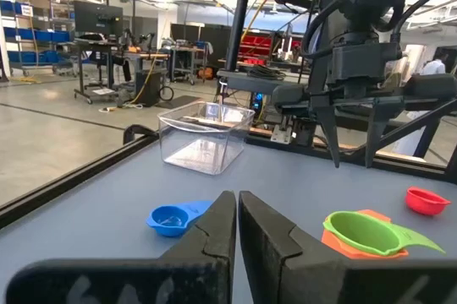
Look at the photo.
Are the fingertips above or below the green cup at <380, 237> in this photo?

above

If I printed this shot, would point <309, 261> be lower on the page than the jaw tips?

yes

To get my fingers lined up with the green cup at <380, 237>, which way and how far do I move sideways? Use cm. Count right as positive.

+18.8

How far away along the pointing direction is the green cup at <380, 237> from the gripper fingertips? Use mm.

172

